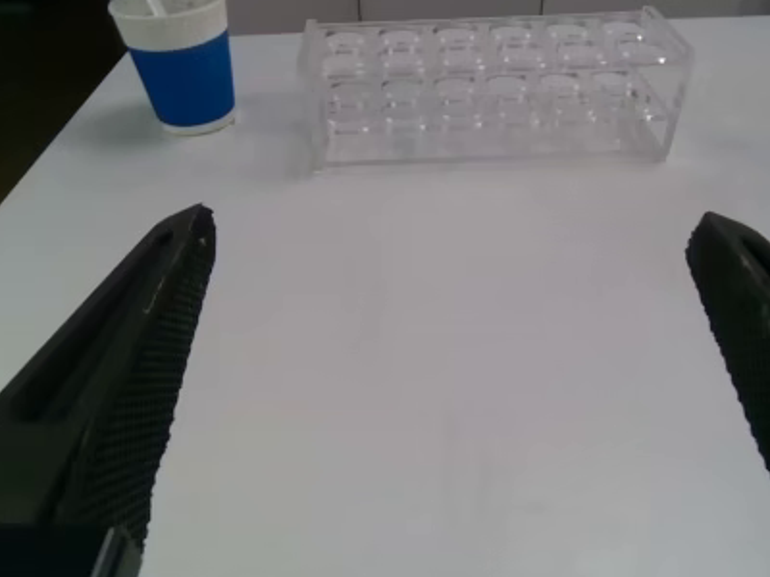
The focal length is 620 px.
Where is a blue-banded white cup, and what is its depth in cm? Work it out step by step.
Location: (176, 41)
Opposite edges: (135, 61), (229, 54)
Span in the image = √((229 − 135)² + (61 − 54)²) = 94 px
Physical span ≈ 6.3 cm
Distance from the camera = focal length × physical span ÷ span in the image = 620 × 6.3 ÷ 94 = 41.6 cm
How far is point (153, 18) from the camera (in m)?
0.394
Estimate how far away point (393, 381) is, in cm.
28.3
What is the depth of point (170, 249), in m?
0.103
